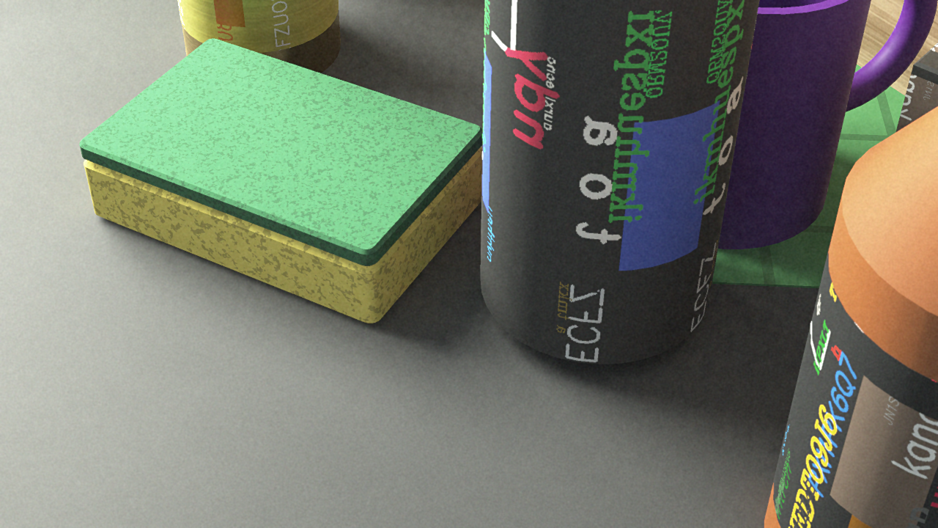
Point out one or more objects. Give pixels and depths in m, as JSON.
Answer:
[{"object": "sponge", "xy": [287, 176], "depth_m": 0.386}]

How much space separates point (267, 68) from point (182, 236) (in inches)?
2.44

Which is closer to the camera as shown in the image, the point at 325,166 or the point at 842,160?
the point at 325,166

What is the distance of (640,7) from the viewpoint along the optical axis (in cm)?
29.1

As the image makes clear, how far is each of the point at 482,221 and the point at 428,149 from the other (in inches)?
1.53

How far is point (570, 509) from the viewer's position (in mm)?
336

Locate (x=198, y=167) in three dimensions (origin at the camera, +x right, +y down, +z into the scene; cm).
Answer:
(-7.6, -2.7, 38.9)

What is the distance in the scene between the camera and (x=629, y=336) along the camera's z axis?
35.7 centimetres

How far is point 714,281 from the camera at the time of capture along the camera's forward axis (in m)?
0.396

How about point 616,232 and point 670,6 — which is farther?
point 616,232

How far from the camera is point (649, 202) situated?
32.8 cm

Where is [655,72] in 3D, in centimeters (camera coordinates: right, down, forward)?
(4.1, -4.2, 30.3)

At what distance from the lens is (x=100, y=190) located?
405 millimetres

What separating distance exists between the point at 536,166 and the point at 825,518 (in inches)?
4.05

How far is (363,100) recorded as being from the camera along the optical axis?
1.356 ft

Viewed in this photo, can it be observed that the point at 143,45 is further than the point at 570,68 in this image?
Yes

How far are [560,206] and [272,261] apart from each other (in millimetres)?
94

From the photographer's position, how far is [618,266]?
340 millimetres
